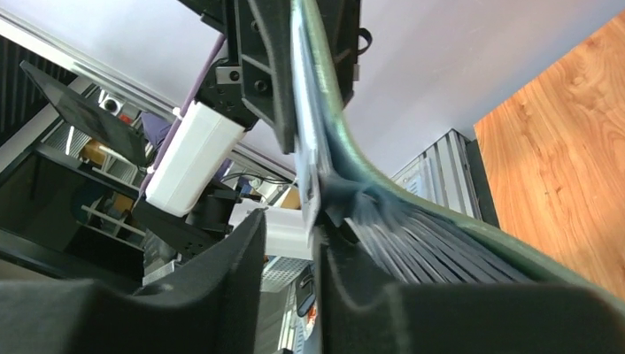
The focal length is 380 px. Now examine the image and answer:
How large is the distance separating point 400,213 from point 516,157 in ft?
1.768

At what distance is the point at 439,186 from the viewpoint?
0.682m

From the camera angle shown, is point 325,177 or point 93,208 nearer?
point 325,177

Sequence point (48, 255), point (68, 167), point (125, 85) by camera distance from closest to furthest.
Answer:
1. point (125, 85)
2. point (48, 255)
3. point (68, 167)

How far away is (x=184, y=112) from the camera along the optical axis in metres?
0.370

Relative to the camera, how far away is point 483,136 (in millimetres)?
641

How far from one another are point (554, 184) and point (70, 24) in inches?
32.00

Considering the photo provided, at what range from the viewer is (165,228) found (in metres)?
0.451

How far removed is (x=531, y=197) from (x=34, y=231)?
4.617 metres

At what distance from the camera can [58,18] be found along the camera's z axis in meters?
0.659

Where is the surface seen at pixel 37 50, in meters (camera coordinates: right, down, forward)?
(-0.511, -0.236, 0.686)

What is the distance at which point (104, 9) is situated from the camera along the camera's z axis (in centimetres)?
63.7

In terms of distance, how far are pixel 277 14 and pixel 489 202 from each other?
0.518m

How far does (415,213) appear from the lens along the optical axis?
3.76 inches

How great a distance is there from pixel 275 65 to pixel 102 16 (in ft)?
2.161

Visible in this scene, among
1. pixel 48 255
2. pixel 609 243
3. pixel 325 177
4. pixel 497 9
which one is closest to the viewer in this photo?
pixel 325 177

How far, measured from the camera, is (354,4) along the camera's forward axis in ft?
0.625

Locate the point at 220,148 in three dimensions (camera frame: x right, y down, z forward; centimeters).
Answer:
(-9.1, -2.9, 37.6)

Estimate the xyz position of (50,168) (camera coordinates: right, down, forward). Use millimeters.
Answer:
(-2896, -93, 4114)

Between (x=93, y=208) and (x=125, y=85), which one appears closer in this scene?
(x=125, y=85)

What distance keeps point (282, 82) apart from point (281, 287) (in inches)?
37.31

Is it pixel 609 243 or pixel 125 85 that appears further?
pixel 125 85

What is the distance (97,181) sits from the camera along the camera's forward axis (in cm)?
430.2
